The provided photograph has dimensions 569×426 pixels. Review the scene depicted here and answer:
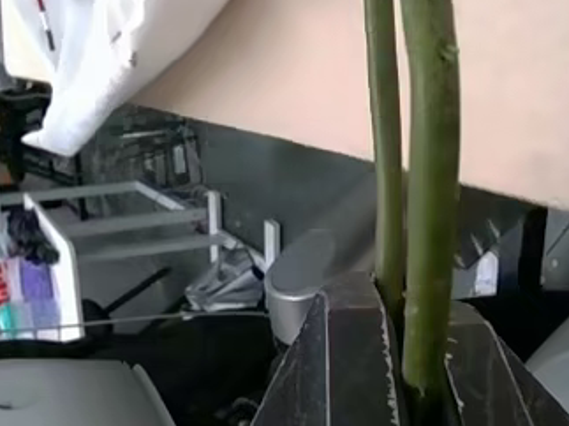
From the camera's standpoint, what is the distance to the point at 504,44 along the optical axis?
0.141 m

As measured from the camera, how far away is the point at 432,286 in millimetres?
64

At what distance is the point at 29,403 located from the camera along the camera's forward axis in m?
0.328

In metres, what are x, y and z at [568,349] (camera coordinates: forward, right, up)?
(0.271, 0.114, -0.055)

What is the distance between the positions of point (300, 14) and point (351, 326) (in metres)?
0.151

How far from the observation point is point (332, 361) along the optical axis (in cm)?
6.6

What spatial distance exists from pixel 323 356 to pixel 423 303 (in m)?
0.011

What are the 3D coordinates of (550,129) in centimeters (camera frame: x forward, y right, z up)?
(13.6, 5.3, 1.7)

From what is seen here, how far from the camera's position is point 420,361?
0.066 metres

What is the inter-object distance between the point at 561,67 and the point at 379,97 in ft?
0.172

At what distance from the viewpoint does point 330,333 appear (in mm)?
70

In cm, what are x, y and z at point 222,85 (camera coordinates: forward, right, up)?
(25.0, -2.1, 4.5)

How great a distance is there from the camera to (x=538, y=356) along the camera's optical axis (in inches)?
11.02

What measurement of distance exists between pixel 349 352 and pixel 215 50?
0.197 metres

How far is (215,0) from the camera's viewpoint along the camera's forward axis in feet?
0.759

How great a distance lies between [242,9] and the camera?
229 millimetres
